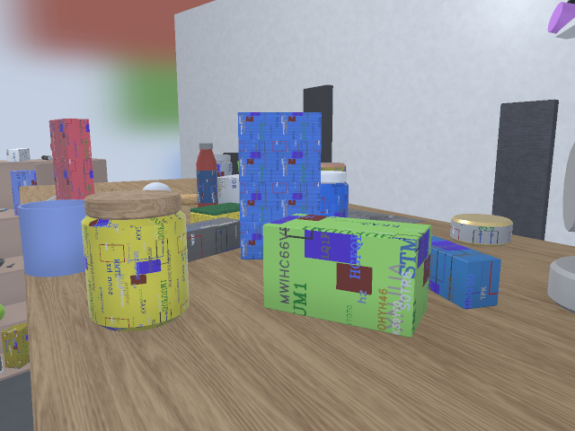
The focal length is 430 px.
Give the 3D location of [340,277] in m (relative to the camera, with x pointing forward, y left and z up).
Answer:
(0.354, -0.043, -0.051)

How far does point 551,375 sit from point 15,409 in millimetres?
1744

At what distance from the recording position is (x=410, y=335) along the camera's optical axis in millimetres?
334

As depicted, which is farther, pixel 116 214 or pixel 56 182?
pixel 56 182

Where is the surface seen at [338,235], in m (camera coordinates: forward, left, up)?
(0.349, -0.041, -0.016)

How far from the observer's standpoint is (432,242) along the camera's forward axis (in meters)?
0.453

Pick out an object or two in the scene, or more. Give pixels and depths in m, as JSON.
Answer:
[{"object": "can", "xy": [482, 230], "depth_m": 0.613}, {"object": "box", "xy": [349, 270], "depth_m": 0.349}, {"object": "bottle", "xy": [207, 176], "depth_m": 0.930}, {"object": "mug", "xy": [52, 237], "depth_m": 0.477}]

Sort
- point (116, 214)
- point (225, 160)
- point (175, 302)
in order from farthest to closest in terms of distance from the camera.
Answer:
point (225, 160) → point (175, 302) → point (116, 214)

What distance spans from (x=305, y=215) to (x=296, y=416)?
0.215m

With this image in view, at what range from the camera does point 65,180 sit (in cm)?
75.8

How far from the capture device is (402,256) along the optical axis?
0.327m

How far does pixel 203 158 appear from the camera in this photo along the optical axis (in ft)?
3.042

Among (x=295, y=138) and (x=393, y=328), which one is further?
(x=295, y=138)

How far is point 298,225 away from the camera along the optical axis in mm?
374

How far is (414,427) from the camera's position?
23.0 cm

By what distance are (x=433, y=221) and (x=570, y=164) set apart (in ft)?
1.335

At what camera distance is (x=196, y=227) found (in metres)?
0.560

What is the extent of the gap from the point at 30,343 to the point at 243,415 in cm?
19.1
